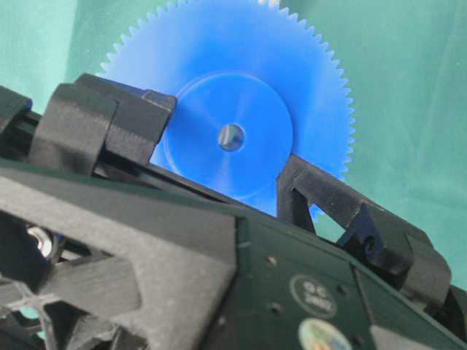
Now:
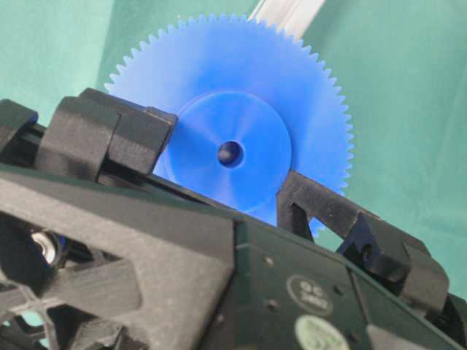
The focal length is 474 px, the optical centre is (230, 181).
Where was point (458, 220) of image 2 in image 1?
[446, 191]
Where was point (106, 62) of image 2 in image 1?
[77, 36]
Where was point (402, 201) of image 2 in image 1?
[388, 173]
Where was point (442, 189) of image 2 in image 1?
[429, 160]
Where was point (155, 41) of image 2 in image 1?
moved
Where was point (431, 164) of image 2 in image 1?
[418, 133]
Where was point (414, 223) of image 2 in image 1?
[401, 195]
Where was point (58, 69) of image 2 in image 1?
[28, 46]
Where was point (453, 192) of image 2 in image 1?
[441, 161]
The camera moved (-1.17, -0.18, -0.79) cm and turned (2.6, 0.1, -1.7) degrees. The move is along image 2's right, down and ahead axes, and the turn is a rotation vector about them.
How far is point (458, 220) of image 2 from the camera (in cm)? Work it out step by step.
In image 1: (446, 191)
Lens distortion: small
With the camera's turn undone = (446, 191) rotated by (-2.6, -0.1, 1.7) degrees = (445, 219)
Disparity in x = 445 - 458 = -13 px
Pixels from centre = 445 - 230 = 215 px
Depth = (focal length * move right - pixels from centre * move ahead) / disparity = (474 * (-1.17) - 215 * (-0.79)) / (-13) = (-554.58 - (-169.85)) / (-13) = -384.73 / (-13) = 29.6 cm
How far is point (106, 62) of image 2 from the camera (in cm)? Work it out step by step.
In image 1: (77, 36)
Lens distortion: small
With the camera's turn undone = (77, 36) rotated by (-2.6, -0.1, 1.7) degrees = (82, 55)
Disparity in x = 82 - 106 = -24 px
Pixels from centre = 82 - 230 = -148 px
Depth = (focal length * move right - pixels from centre * move ahead) / disparity = (474 * (-1.17) - (-148) * (-0.79)) / (-24) = (-554.58 - 116.92) / (-24) = -671.5 / (-24) = 28.0 cm
